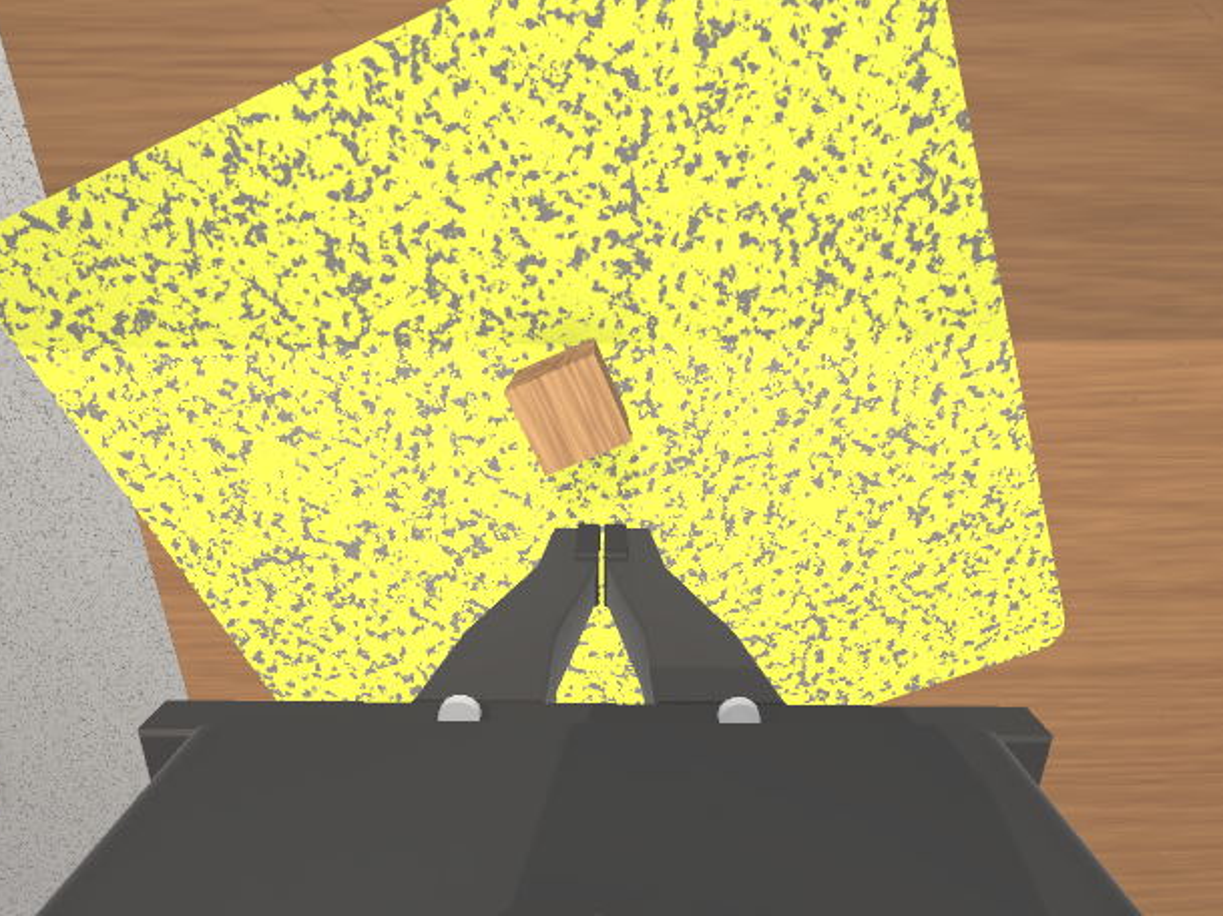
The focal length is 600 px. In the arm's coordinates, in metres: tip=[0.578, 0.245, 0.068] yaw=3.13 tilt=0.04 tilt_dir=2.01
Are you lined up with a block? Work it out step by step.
Block: pixel (569, 406)
Where the gripper would land: (599, 420)
Offset right in the picture ≈ -0.012 m
Offset up in the picture ≈ 0.005 m
Picture right, in the arm's axes = (cos(yaw), sin(yaw)) = (cos(3.13), sin(3.13)) = (-1.000, 0.012)
Picture up, in the arm's axes = (-sin(yaw), cos(yaw)) = (-0.012, -1.000)
Move = offset right · picture right + offset up · picture up = -0.012 · (-1.000, 0.012) + 0.005 · (-0.012, -1.000) = (0.012, -0.005) m
Goal = tip + move = (0.578, 0.245) + (0.012, -0.005) = (0.590, 0.240) m
Distance to move = √(0.012² + (-0.005)²) = 0.013 m
Lined up (within 0.02 m)? 0.013 < 0.02, so yes
